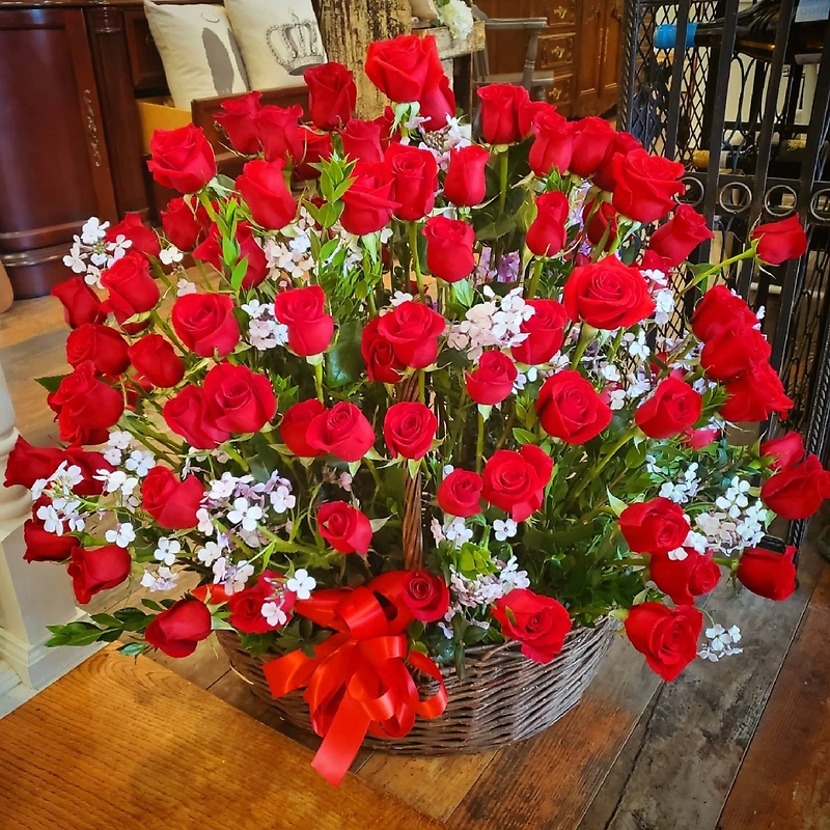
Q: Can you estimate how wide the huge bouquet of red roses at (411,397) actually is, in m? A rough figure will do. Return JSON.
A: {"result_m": 0.56}
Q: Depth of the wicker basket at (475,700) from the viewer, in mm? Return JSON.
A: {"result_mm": 1067}
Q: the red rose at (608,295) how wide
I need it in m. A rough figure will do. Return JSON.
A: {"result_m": 0.06}
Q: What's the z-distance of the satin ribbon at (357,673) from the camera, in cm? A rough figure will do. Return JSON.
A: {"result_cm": 99}
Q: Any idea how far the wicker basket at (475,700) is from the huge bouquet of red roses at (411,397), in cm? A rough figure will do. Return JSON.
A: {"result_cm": 28}
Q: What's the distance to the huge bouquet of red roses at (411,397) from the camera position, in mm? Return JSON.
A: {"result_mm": 958}
